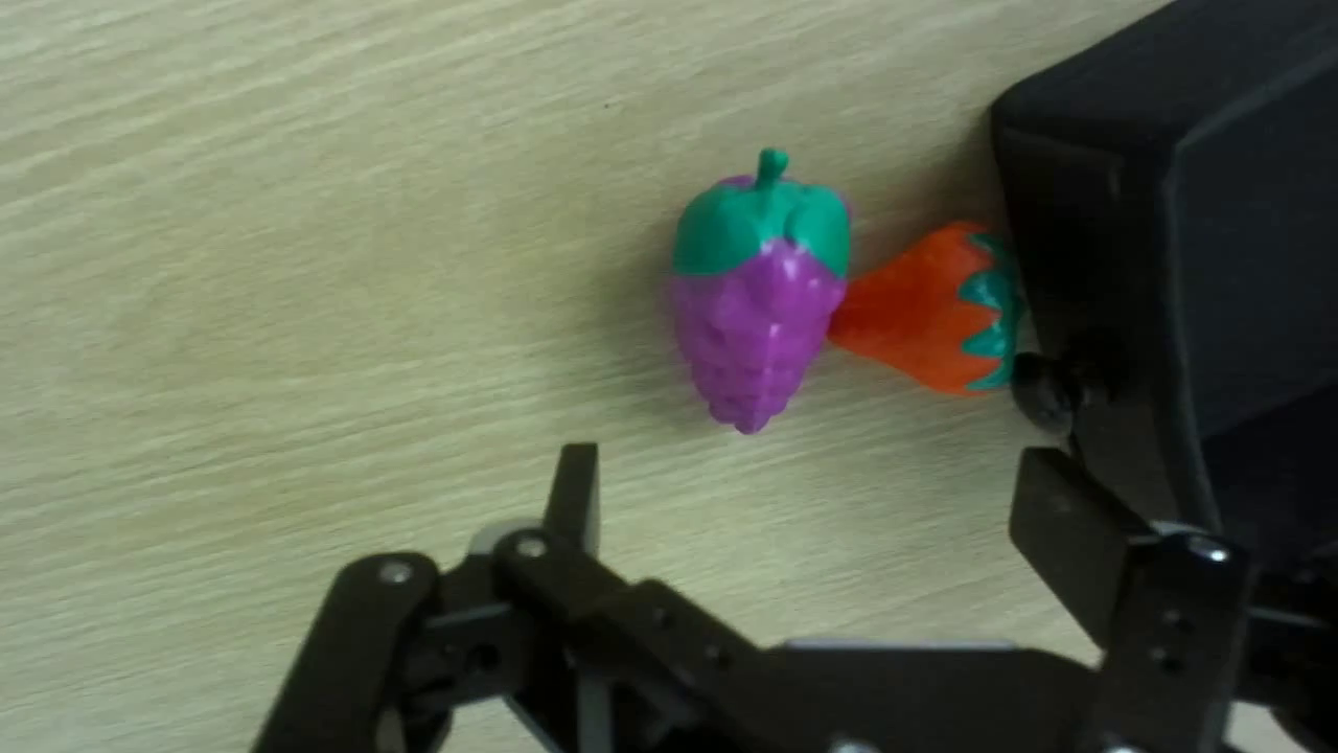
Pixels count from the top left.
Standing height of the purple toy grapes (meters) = 0.045
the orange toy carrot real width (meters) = 0.038
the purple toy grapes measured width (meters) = 0.040
